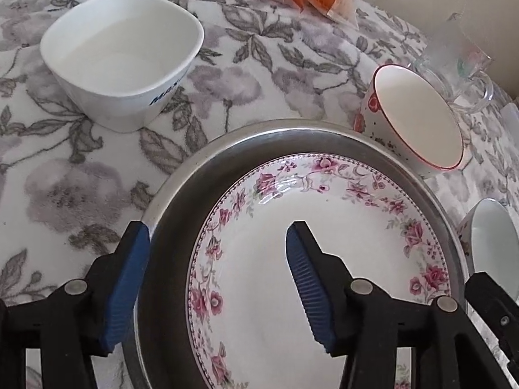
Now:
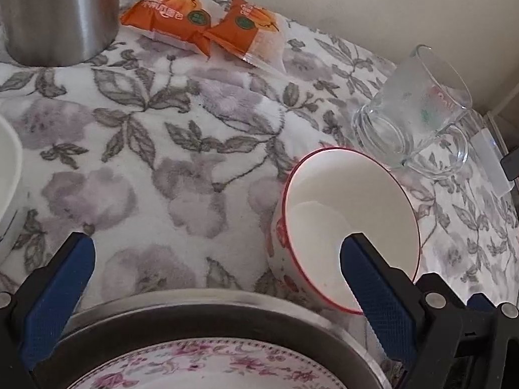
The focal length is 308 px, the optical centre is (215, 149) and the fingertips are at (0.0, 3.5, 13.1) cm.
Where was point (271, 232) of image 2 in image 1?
[362, 113]
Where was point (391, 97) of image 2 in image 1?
[435, 49]
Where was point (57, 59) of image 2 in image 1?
out of view
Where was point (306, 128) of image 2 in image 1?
[375, 66]
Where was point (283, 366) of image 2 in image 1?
[382, 195]
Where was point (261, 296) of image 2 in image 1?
[368, 139]
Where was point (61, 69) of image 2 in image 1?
[192, 1]
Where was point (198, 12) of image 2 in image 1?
out of view
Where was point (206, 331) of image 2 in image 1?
[335, 151]
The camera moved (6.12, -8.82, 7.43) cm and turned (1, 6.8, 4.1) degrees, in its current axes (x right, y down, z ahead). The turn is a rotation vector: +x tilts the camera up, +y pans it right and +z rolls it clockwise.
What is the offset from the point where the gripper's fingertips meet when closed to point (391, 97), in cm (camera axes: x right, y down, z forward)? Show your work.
Same point in image 1: (435, 49)
Lens distortion: too large to triangulate
Estimated depth ≈ 25.1 cm
Right of the camera ≈ 16.4 cm
Down from the camera ≈ -4.9 cm
Offset = (right, down, depth) − fingertips = (16.4, -4.9, 25.1) − (0.0, 3.5, 13.1) = (16.4, -8.4, 12.0) cm
Would the fingertips close on that exact spot? no
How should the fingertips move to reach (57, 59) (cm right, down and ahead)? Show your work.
Same point in image 1: out of view, so can't triangulate
Estimated depth ≈ 24.6 cm
Right of the camera ≈ -14.5 cm
Down from the camera ≈ -8.2 cm
Offset = (right, down, depth) − fingertips = (-14.5, -8.2, 24.6) − (0.0, 3.5, 13.1) = (-14.5, -11.7, 11.5) cm
Would the fingertips close on that exact spot? no
